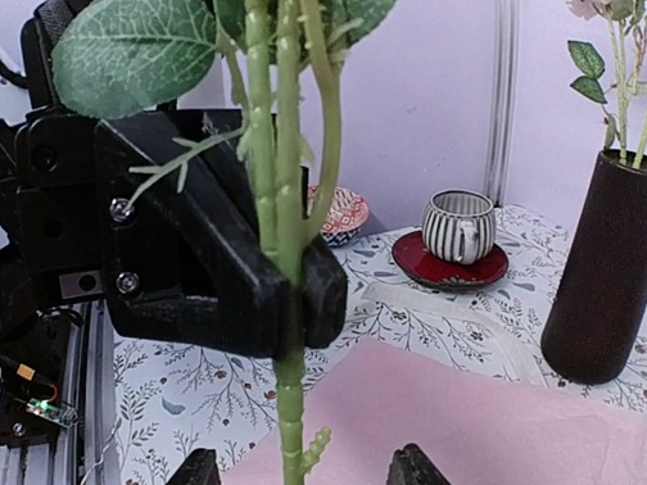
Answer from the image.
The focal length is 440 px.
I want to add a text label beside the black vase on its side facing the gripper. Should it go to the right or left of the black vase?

Left.

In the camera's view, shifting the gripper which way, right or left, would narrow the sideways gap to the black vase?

Right.

